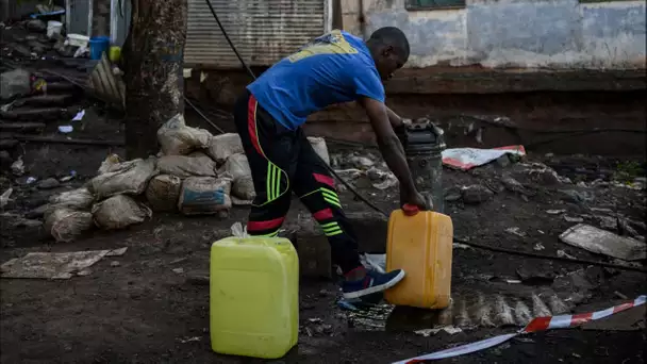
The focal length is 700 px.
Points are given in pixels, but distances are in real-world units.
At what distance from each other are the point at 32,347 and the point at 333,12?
7.03 meters

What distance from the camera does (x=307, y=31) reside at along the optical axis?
31.0ft

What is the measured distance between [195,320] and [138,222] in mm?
2278

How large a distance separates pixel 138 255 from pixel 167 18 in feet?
7.67

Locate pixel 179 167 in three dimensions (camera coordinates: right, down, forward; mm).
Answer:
(-1241, -124, 6027)

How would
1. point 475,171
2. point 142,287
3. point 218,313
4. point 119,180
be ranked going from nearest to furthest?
point 218,313 < point 142,287 < point 119,180 < point 475,171

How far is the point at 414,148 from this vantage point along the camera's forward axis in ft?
14.8

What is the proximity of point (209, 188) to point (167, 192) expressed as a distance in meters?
0.36

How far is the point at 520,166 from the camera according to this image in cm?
802

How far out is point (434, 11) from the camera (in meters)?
9.37

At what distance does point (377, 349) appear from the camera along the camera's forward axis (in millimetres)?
3406

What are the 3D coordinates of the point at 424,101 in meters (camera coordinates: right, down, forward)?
(1.36, -1.08, 9.45)

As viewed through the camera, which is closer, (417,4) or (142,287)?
(142,287)

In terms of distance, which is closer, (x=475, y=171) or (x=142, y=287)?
(x=142, y=287)

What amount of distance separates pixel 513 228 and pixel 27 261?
385 cm

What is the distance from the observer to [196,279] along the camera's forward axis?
14.6 ft

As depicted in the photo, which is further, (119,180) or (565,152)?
(565,152)

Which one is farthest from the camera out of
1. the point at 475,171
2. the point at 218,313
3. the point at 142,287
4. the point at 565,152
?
the point at 565,152

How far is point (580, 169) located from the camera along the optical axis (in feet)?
27.5

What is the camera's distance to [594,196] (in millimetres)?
7051

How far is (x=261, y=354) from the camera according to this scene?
317cm

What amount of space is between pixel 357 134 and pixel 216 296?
6.58m

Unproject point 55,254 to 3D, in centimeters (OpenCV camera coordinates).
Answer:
(-200, 55, 524)
